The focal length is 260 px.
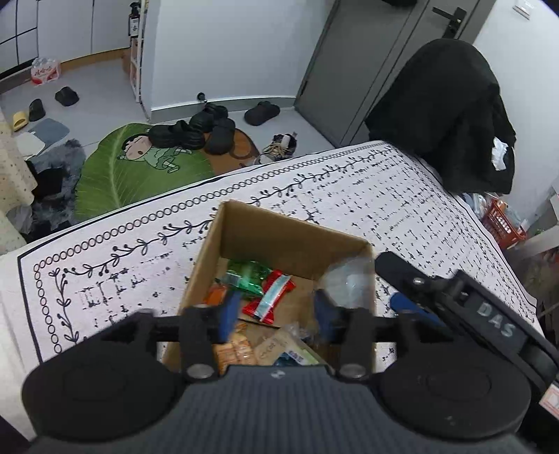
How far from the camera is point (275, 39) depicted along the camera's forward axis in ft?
3.541

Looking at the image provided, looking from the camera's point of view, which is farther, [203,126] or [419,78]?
[203,126]

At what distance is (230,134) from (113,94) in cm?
86.3

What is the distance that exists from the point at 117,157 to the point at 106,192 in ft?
0.666

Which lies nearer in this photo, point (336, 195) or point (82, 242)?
point (82, 242)

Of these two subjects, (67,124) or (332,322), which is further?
(67,124)

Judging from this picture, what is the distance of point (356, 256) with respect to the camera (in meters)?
0.259

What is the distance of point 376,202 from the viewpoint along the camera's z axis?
44.1cm

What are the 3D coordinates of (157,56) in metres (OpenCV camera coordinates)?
(-0.518, -0.760, 0.844)

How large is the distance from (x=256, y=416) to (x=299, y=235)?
21.2 cm

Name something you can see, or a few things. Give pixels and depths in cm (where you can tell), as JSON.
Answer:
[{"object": "red basket", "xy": [503, 223]}, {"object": "patterned tablecloth", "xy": [349, 195], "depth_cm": 43.2}, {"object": "open cardboard box", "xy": [279, 236], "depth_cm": 25.8}, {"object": "red packet", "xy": [270, 296], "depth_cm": 26.0}, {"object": "green packet", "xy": [249, 273], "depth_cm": 26.5}]

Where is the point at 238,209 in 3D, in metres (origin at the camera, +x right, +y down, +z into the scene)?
(-0.036, -0.022, 0.241)

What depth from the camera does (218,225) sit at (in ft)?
0.769

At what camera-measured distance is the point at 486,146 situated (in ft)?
1.598

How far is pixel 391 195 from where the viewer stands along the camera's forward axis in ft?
1.520

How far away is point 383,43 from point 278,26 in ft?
1.735

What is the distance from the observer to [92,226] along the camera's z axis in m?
0.263

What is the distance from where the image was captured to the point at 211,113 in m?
1.144
